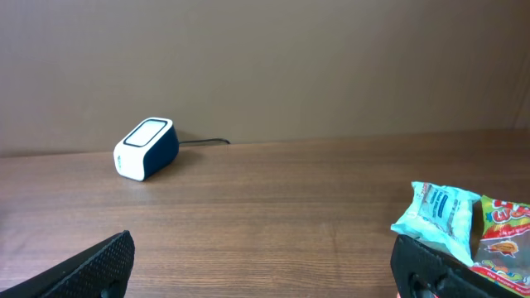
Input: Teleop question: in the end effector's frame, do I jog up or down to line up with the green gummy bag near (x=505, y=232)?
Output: down
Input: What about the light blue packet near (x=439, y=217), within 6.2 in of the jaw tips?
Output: no
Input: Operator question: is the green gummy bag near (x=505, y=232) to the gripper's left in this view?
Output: no
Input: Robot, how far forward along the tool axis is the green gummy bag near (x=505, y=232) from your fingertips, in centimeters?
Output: roughly 16.4 cm
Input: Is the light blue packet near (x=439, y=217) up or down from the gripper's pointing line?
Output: down
